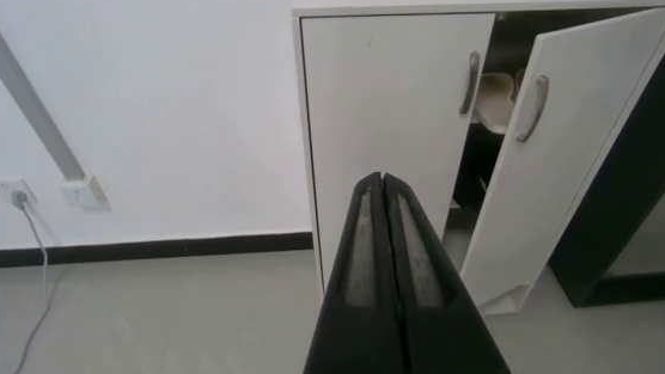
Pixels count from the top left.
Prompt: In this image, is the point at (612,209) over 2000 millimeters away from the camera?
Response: no

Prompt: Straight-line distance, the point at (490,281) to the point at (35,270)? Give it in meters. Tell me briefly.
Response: The 3D distance between the point at (490,281) and the point at (35,270) comes to 1.184 meters.

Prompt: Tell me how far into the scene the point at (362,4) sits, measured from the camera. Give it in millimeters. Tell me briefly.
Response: The range from the camera to the point at (362,4) is 453 millimeters.

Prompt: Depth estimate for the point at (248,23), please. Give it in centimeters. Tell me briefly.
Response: The z-distance from the camera to the point at (248,23) is 72.5 centimeters.

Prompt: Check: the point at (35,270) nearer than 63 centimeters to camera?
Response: no

